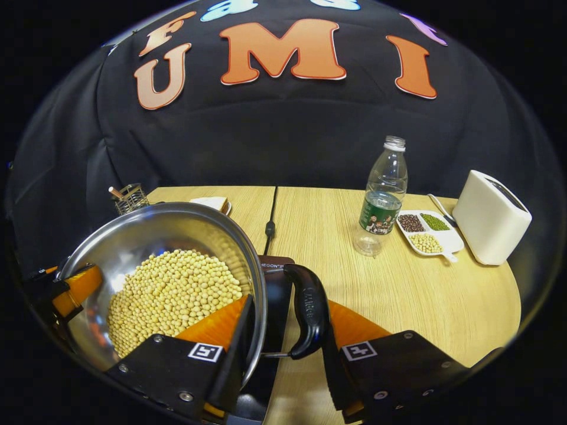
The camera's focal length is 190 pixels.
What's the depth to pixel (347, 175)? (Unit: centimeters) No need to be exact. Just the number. 57
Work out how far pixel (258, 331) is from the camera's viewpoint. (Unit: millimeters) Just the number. 87
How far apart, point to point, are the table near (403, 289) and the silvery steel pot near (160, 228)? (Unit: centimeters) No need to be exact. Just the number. 37
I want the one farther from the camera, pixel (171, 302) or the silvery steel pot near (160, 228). silvery steel pot near (160, 228)
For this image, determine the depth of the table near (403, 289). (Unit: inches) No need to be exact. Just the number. 9
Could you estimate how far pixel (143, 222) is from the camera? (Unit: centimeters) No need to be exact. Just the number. 21
